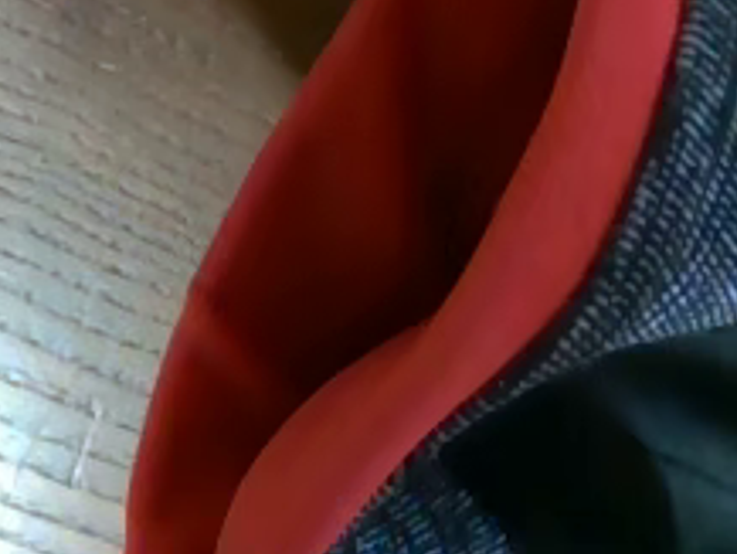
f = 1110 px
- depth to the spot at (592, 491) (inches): 8
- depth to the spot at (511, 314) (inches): 4
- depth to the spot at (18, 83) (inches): 6
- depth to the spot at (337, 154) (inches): 5
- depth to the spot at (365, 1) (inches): 5
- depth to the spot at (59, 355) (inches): 7
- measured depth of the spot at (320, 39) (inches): 6
